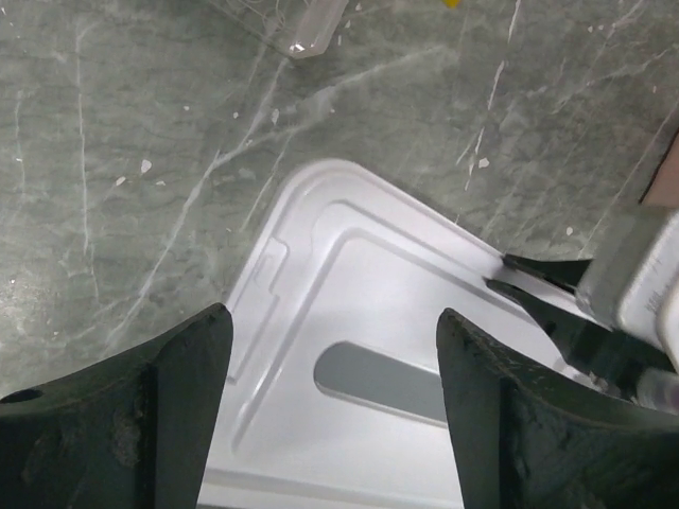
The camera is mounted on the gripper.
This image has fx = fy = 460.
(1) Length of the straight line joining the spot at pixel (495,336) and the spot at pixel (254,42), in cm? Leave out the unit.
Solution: 24.7
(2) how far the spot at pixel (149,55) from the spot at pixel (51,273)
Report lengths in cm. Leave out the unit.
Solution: 10.8
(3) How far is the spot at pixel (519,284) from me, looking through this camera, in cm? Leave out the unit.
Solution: 30.5
